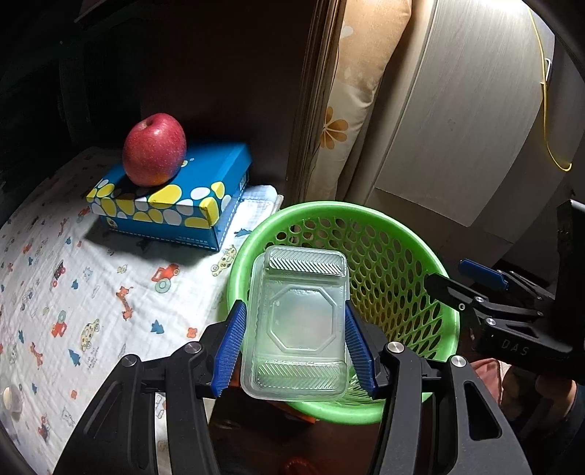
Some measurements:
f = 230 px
point [251, 429] camera distance: 21.7 in
range point [330, 108] to point [251, 429]: 39.1 in
distant one of point [330, 274], point [321, 116]: Point [321, 116]
distance from camera to point [141, 171]: 7.8 in
point [330, 108] distance from viewpoint: 20.2 in
point [270, 165] depth (from camera): 13.6 in
camera-to-point [342, 412] distance: 5.6 in
